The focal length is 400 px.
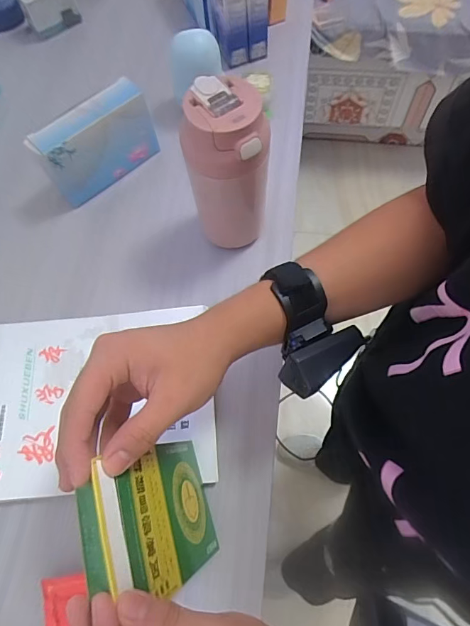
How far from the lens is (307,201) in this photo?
5.346 feet

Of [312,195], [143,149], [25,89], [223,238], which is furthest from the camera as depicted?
[312,195]

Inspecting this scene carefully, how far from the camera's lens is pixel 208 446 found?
0.385 meters

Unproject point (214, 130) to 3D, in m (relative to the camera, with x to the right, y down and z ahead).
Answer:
(-0.017, -0.148, 0.326)

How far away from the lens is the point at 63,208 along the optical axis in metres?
0.510

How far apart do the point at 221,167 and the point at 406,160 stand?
1579 mm

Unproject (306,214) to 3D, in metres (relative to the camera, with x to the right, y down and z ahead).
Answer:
(0.290, -0.400, 1.642)

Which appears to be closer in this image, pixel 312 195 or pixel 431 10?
pixel 431 10

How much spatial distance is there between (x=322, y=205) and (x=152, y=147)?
122.1 cm

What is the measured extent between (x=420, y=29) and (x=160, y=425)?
1.360 meters

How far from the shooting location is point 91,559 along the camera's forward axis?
0.748 feet

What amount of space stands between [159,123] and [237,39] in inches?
6.22

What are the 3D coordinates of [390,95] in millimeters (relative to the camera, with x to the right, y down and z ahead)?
(525, -733, 1359)

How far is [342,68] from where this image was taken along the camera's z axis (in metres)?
1.279

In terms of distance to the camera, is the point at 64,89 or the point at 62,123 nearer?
the point at 62,123

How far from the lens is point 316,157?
1.620m

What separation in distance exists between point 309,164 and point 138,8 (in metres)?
1.052

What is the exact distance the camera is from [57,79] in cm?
70.5

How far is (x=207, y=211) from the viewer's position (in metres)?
0.420

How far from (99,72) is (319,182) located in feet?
3.560

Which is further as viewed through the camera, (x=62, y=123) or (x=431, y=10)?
(x=431, y=10)

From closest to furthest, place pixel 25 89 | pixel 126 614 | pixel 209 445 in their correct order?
pixel 126 614 → pixel 209 445 → pixel 25 89

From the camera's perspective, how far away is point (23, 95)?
718 mm
